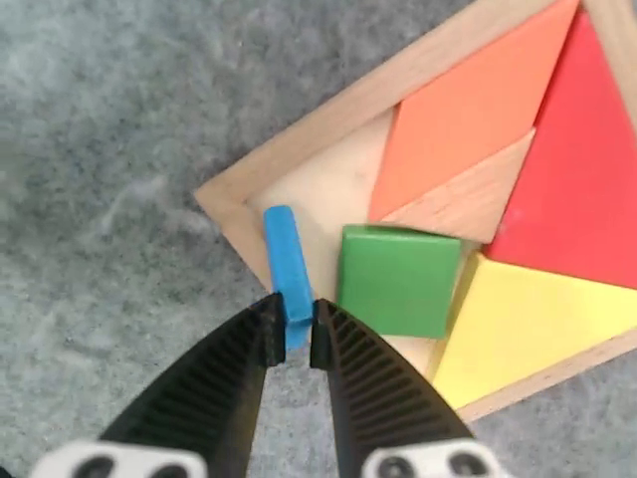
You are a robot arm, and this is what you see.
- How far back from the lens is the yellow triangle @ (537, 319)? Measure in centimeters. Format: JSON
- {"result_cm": 14.4}
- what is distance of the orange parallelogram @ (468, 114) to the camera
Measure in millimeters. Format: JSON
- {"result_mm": 120}
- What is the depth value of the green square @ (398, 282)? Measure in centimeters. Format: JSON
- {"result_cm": 13.8}
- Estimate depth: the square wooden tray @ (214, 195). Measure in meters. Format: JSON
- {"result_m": 0.133}
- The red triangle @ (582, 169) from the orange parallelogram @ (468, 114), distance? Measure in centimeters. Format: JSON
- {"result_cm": 3.7}
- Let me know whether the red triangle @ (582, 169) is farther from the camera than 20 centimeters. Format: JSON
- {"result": false}
